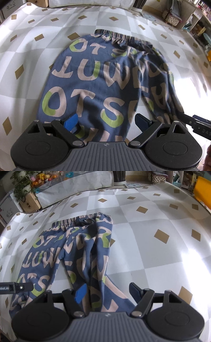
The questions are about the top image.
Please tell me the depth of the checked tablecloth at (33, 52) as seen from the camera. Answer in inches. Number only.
10.2

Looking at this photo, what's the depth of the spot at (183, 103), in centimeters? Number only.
25.2

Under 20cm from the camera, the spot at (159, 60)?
No.

